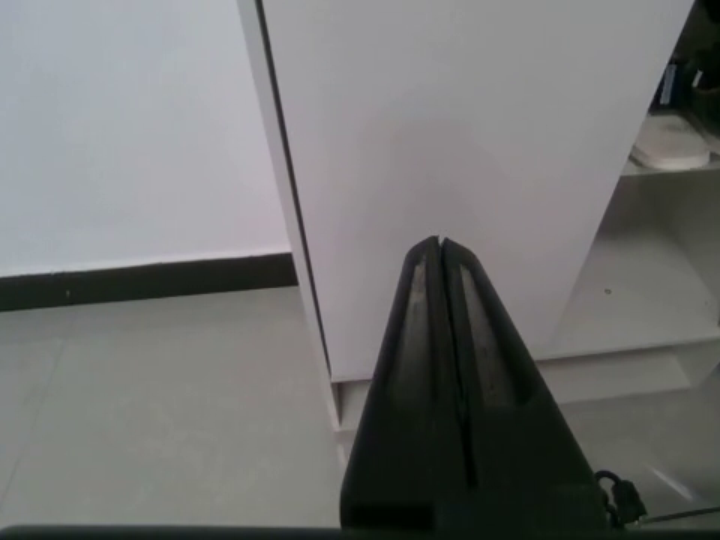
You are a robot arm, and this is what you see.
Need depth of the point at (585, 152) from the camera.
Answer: approx. 290 mm
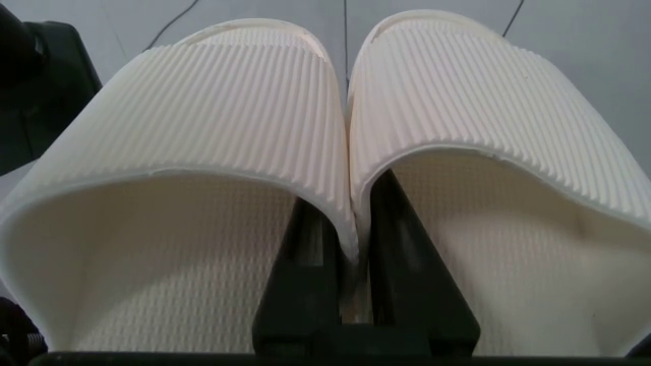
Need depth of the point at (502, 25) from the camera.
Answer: approx. 370 mm
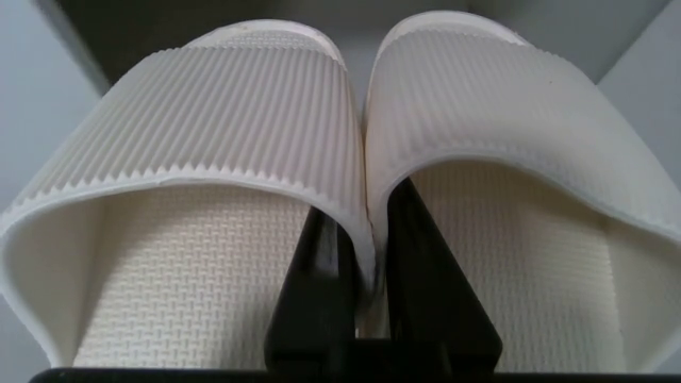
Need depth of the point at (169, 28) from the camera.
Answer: approx. 311 mm
